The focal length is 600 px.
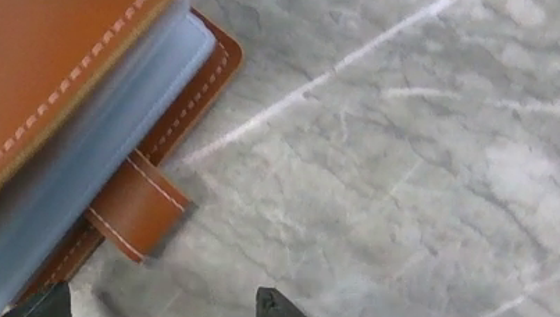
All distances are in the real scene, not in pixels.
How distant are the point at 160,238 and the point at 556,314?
10.4 cm

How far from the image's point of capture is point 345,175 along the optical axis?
16.4cm

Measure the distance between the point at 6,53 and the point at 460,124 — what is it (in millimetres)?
112

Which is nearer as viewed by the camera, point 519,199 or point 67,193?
point 67,193

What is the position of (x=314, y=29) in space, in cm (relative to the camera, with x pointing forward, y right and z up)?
(16.6, 0.8, 3.3)

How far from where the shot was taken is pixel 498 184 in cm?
16.5

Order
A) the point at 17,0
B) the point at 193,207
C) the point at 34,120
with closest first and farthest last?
the point at 34,120, the point at 17,0, the point at 193,207

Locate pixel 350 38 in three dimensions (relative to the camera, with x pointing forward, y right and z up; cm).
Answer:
(16.6, 1.8, 3.1)

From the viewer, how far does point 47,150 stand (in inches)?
5.29

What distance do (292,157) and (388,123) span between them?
1.03 inches

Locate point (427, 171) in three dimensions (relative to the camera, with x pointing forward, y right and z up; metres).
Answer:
(0.165, 0.037, -0.004)

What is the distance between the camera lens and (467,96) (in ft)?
0.55

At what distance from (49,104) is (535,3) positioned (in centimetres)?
12.5

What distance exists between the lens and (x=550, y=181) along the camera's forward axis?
165 millimetres

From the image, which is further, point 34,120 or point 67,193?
point 67,193

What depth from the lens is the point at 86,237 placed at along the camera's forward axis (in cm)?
15.7

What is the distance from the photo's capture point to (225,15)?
16.6 cm

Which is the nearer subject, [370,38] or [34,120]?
[34,120]

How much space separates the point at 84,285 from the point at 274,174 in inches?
2.40

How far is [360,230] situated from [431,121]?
0.03 m

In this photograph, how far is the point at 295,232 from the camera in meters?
0.16

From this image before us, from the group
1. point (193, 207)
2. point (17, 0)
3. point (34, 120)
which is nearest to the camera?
point (34, 120)

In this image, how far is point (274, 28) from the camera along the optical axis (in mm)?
166
